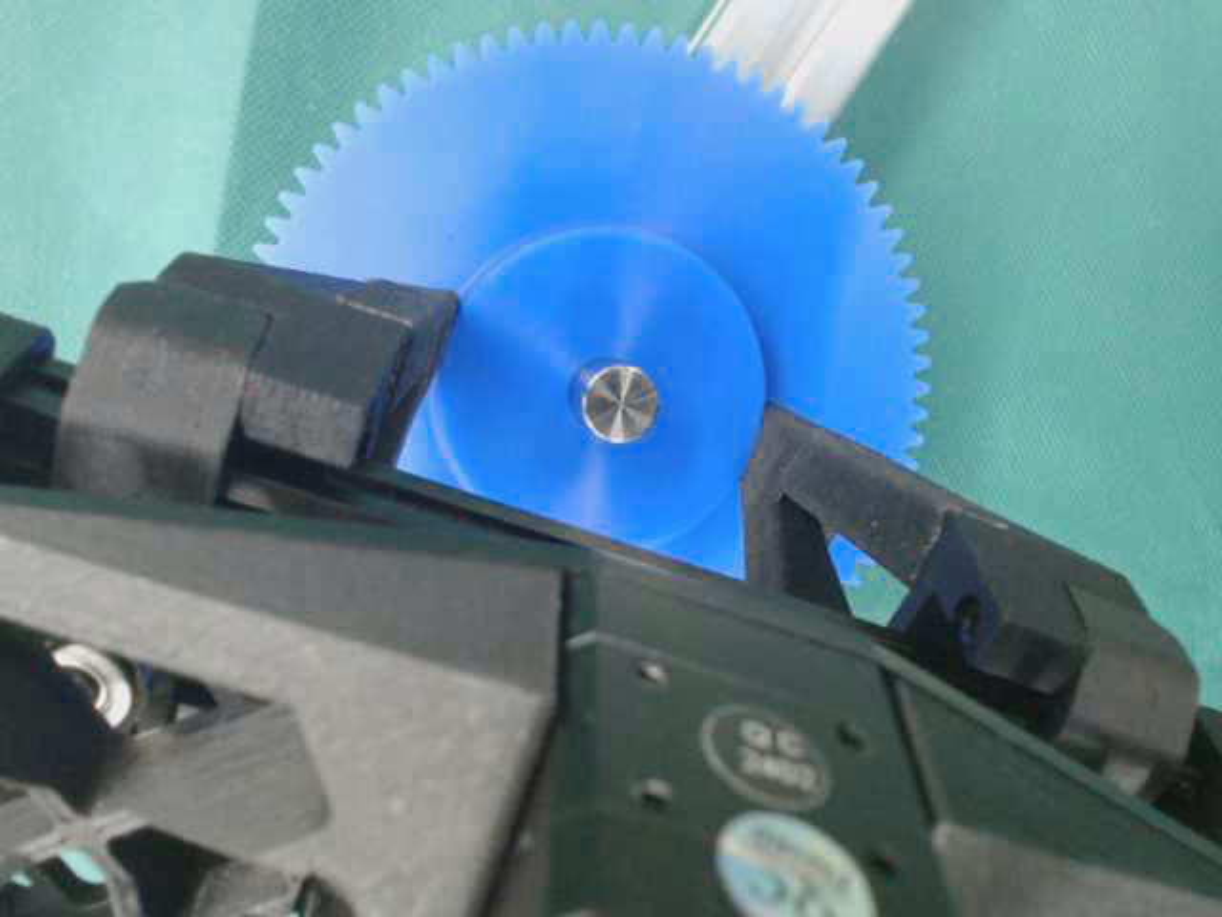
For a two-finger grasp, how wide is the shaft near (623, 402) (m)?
0.011
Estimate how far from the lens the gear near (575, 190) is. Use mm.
173
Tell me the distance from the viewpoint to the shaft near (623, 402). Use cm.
17.7
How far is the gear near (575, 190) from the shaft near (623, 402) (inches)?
1.2
